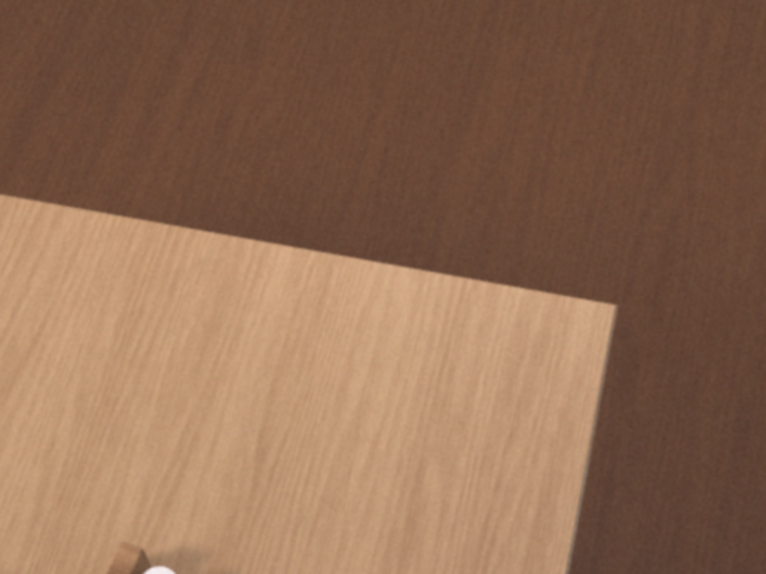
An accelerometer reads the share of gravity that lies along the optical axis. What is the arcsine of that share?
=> 57°.
